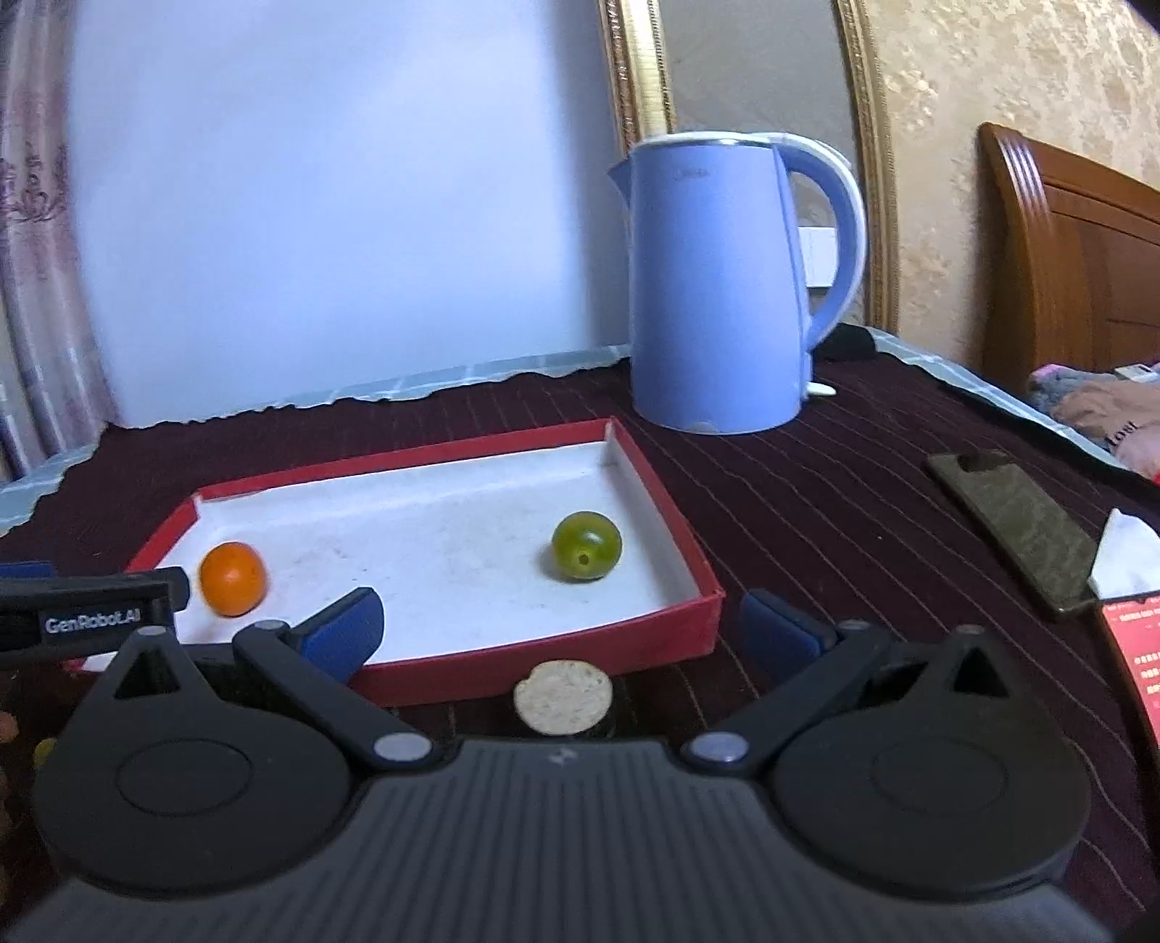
**Which statement about distance from the camera is true: the small green fruit at column 586, row 542 is nearer or the tall blue electric kettle is nearer?**
the small green fruit is nearer

**If objects in the photo were listed from top to bottom, which of the small green fruit at column 586, row 542 or the tall blue electric kettle would come earlier?**
the tall blue electric kettle

**Which of the small green fruit at column 586, row 542 or the tall blue electric kettle would a ball rolled straight from the camera at constant speed hit first, if aimed at each in turn?**
the small green fruit

**If a robot planned a grasp for the small green fruit at column 586, row 542 assuming it was the size of the tall blue electric kettle, would it overestimate or underestimate the object's width?**
overestimate

**Lit by the same flash from equal distance, which of the tall blue electric kettle or the small green fruit at column 586, row 542 would block less of the light?**
the small green fruit

**Using the usual image convention with the origin at the top-left corner, which has a greater row index: the tall blue electric kettle or the small green fruit at column 586, row 542?**
the small green fruit

